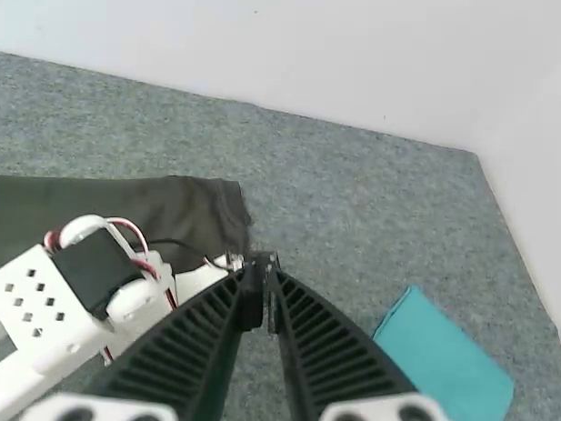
distance camera the surface at (230,34)
Reply in plain English.

That's 19.5 inches.

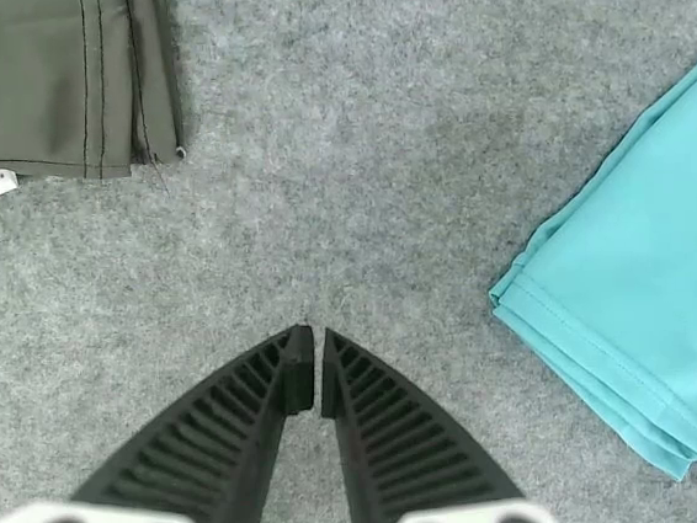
distance camera the surface at (244,462)
Reply in plain English.

That's 3.5 inches.

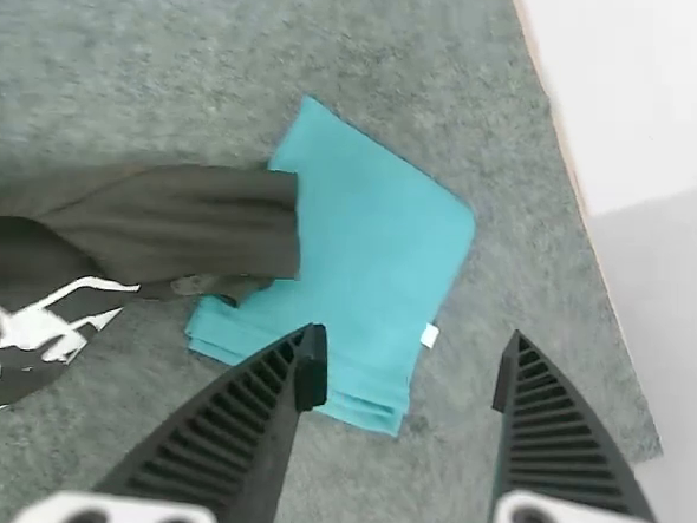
distance camera the surface at (469,287)
Reply in plain English.

That's 15.2 inches.

